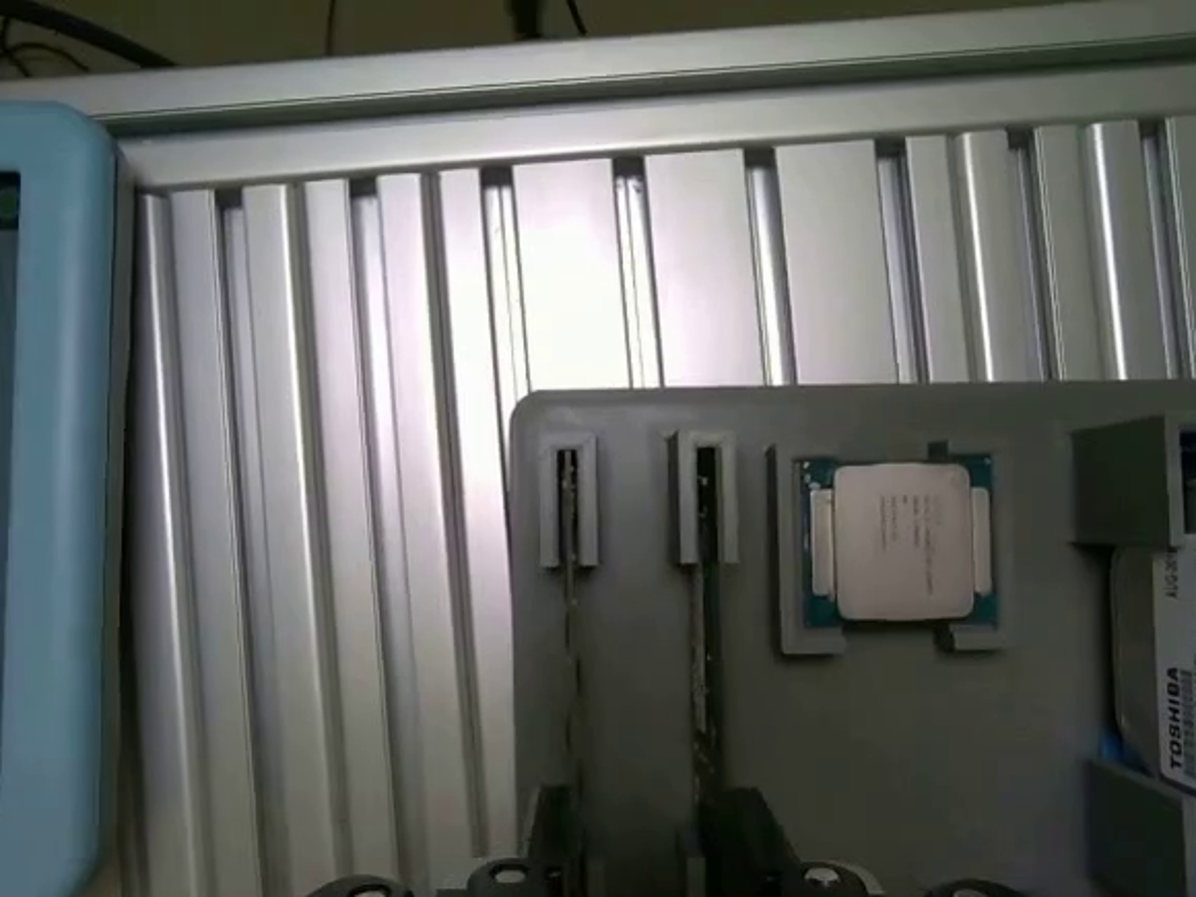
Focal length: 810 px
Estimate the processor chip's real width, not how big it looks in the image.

around 1.6 inches

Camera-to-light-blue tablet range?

around 8.1 inches

